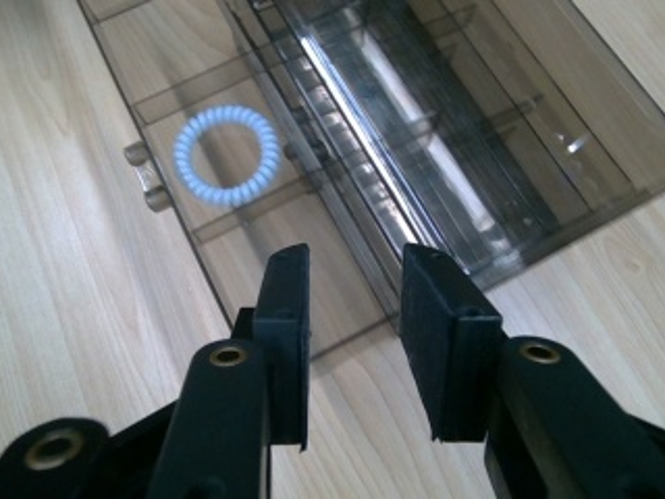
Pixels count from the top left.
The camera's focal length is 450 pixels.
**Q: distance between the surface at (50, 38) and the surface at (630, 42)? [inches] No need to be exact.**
17

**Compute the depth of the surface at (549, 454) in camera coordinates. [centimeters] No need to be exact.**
5

